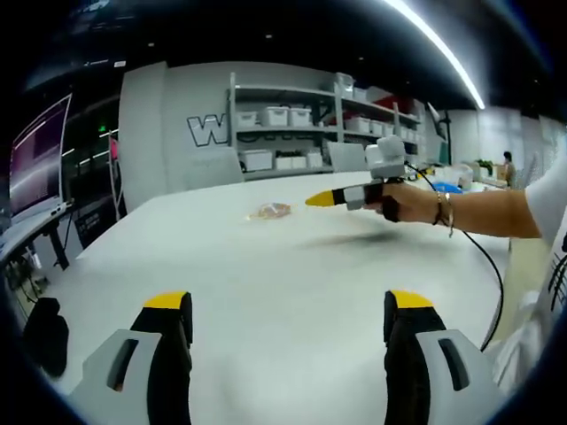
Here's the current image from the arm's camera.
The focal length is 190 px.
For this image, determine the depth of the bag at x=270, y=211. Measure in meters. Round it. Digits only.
0.53
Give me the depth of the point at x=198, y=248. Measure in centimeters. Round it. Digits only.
34
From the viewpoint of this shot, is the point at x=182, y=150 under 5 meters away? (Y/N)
Y.
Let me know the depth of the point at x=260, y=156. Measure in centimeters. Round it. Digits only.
232
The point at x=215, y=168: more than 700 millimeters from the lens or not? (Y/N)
Y.
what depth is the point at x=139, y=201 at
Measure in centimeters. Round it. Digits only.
198
